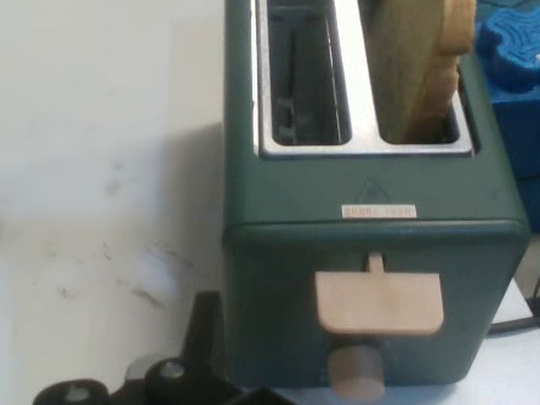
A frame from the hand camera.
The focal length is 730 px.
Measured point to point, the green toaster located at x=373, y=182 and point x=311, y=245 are 3.9 centimeters apart.
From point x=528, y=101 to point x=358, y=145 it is 65.2 centimeters.
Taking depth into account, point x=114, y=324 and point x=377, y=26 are 23.2 centimeters apart.
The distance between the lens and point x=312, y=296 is 32.7 centimeters.
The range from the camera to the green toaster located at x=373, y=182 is 30.9 centimeters.
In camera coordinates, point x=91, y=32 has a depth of 59.9 centimeters.
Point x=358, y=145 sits 32.2 centimeters from the camera.
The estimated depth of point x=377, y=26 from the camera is 41.2 centimeters.
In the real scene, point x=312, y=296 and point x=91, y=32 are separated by 36.7 centimeters, point to point.
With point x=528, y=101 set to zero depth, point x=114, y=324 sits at -46.7 centimeters.
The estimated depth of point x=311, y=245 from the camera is 29.7 centimeters.
